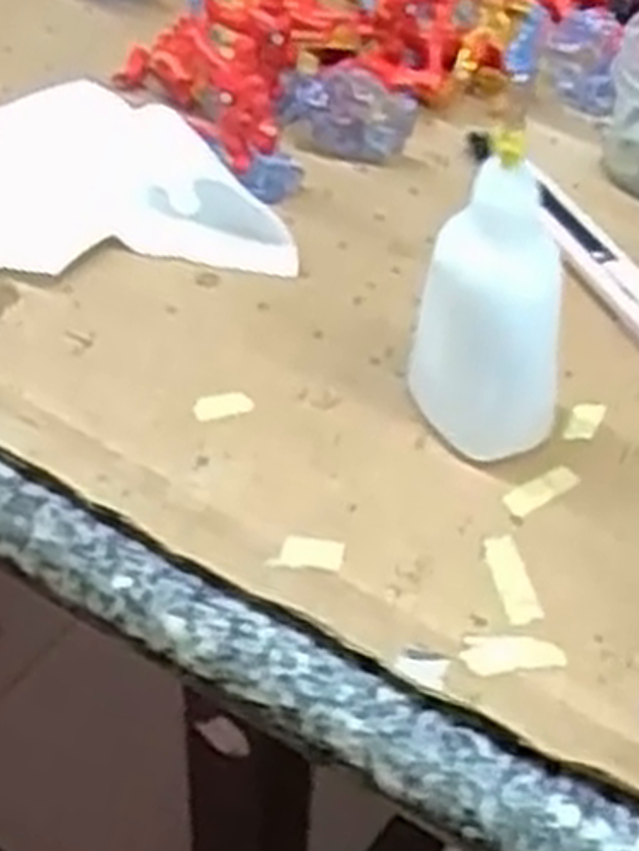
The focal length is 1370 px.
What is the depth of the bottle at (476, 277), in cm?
33.9
